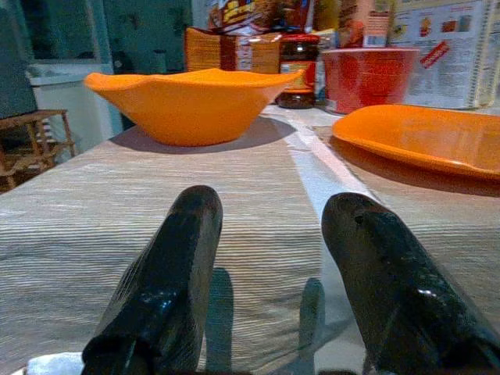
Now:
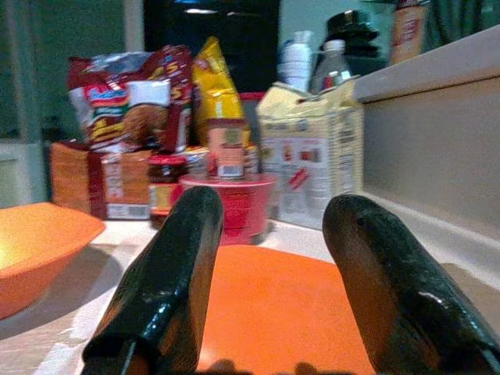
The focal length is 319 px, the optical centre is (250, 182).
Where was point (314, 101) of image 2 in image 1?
out of view
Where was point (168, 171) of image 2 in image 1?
[302, 48]
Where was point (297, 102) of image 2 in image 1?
out of view
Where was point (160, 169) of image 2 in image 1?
[295, 46]
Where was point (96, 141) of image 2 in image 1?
[228, 24]
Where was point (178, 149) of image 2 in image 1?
[306, 30]
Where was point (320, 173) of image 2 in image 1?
[465, 44]
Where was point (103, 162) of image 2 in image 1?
[236, 44]
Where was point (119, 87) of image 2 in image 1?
out of view
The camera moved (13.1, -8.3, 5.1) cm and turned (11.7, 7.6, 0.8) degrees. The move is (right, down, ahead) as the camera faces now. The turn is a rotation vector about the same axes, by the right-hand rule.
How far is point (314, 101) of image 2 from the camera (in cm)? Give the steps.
Match in image 1: out of view, so can't triangulate
Depth ~ 48.2 cm
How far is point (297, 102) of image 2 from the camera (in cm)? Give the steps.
Match in image 1: out of view, so can't triangulate
Depth ~ 50.6 cm
